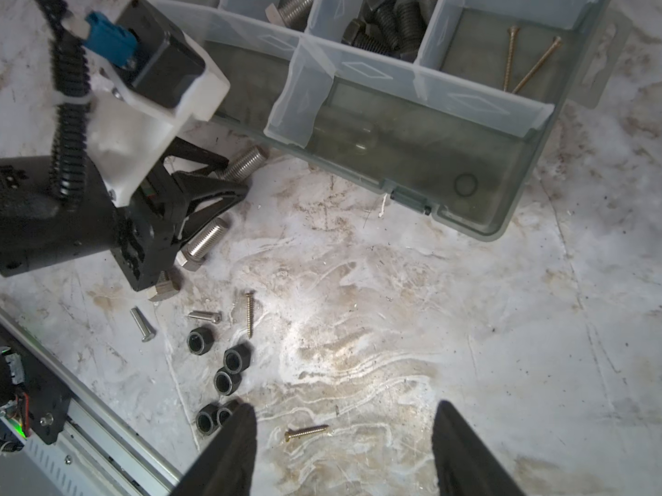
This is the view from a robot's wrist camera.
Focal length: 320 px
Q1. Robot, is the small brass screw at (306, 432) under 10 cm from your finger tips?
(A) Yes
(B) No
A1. (B)

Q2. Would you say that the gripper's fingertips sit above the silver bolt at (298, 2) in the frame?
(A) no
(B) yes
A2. (A)

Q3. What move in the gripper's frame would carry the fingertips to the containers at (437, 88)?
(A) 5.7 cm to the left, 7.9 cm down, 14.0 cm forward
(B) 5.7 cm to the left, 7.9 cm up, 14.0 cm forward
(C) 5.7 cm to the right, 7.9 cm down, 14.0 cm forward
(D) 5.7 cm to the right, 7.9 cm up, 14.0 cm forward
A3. (D)

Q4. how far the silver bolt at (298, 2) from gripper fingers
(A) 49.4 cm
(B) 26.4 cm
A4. (B)

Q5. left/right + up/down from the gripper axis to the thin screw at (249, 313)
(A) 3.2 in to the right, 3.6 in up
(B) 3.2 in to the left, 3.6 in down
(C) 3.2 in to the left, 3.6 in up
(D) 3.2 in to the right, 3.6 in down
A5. (B)

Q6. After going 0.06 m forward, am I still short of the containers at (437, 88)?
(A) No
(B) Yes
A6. (B)

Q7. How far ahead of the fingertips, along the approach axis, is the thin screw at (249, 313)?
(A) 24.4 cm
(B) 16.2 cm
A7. (B)

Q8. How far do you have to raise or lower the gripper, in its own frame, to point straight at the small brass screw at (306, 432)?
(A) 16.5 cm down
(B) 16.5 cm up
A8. (A)

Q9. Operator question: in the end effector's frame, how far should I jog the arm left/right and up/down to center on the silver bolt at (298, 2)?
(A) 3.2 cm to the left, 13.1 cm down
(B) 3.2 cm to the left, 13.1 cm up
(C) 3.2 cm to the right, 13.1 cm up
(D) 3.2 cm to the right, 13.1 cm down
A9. (B)

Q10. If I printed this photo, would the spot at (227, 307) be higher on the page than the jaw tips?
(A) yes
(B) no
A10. (A)

